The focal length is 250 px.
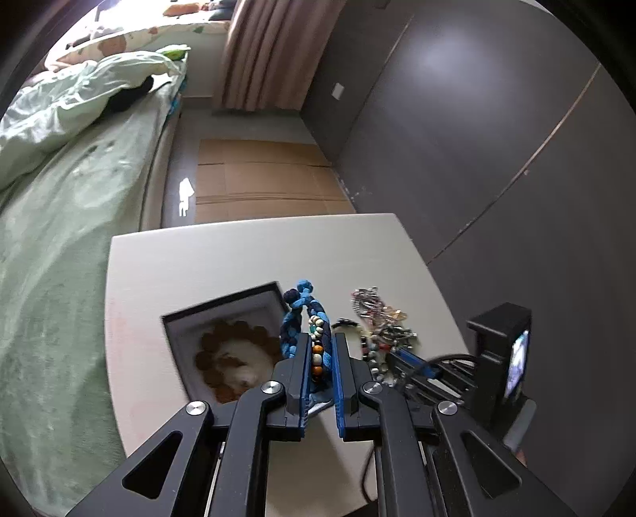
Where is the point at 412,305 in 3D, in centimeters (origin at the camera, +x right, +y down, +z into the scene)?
(12.4, 3.9, 31.1)

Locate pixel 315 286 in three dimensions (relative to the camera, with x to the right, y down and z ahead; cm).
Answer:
(-0.4, 1.2, 28.0)

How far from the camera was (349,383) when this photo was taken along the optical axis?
80 mm

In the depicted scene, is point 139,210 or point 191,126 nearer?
point 139,210

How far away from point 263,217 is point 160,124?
1.665ft

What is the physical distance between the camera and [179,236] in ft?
0.820

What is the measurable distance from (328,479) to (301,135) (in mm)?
1533

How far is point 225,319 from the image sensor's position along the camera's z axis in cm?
19.6

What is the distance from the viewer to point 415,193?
747mm

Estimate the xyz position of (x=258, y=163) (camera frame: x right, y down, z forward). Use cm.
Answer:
(-28.7, -52.7, 103.2)

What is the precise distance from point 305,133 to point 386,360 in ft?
4.762

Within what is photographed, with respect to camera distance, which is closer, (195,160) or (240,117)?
(195,160)

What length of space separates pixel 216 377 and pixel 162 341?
7.0 cm

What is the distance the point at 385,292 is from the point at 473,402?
191 millimetres

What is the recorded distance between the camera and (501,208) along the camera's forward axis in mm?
483

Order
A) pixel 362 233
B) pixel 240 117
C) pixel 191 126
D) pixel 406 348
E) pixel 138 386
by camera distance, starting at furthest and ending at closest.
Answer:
1. pixel 240 117
2. pixel 191 126
3. pixel 362 233
4. pixel 406 348
5. pixel 138 386

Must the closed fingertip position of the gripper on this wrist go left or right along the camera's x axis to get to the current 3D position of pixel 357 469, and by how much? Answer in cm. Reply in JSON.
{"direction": "right", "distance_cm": 3.8}

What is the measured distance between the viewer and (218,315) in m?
0.189

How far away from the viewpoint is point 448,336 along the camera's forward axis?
0.303 metres

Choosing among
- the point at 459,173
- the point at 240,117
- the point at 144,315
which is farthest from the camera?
the point at 240,117

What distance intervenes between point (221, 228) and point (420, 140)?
0.722m

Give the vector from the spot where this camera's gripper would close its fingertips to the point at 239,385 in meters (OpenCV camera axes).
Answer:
(-0.064, 0.053, 0.045)

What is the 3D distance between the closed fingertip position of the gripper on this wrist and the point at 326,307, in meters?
0.141

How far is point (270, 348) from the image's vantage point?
0.201 m

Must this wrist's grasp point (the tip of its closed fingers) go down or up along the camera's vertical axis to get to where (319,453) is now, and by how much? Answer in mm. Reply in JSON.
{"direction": "down", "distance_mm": 130}

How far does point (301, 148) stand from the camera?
121.8cm

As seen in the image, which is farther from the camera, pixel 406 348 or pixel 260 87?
pixel 260 87
